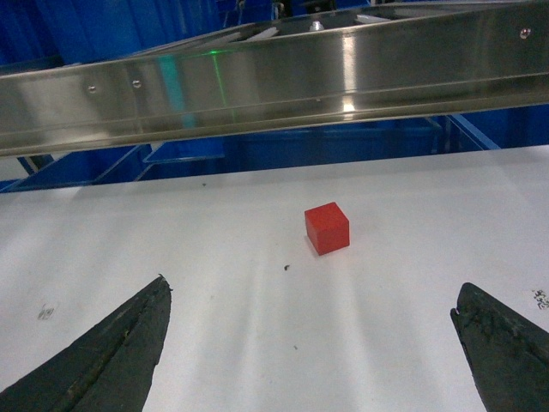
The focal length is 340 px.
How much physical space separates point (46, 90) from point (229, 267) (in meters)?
0.302

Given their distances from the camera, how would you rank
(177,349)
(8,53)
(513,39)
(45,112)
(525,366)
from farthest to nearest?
1. (8,53)
2. (45,112)
3. (513,39)
4. (177,349)
5. (525,366)

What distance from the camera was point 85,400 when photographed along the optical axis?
0.064 meters

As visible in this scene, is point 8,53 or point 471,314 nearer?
point 471,314

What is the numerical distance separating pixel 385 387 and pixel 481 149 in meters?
0.592

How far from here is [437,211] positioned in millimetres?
383

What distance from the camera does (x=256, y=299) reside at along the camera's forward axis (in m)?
0.324

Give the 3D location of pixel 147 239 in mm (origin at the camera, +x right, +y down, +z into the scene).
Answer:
(-165, 30, 416)

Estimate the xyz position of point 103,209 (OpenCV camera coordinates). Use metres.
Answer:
(-0.254, -0.007, 0.482)

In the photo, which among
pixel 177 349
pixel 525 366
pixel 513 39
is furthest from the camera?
pixel 513 39

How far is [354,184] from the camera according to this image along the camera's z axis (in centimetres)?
44.3

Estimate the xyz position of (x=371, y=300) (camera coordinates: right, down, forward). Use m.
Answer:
(0.078, 0.077, 0.306)

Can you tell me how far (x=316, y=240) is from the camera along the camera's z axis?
348 mm

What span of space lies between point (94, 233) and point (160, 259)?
0.402 feet

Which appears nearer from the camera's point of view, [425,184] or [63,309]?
[63,309]

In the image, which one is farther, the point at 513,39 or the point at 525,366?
the point at 513,39

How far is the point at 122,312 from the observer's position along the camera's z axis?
0.082 m

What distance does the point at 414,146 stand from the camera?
75.0cm

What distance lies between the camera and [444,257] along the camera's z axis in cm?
33.2

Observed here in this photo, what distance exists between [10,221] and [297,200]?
41.7 centimetres

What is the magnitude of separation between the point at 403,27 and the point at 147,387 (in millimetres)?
375

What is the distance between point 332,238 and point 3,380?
318 millimetres

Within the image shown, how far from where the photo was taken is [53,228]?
46.1 cm
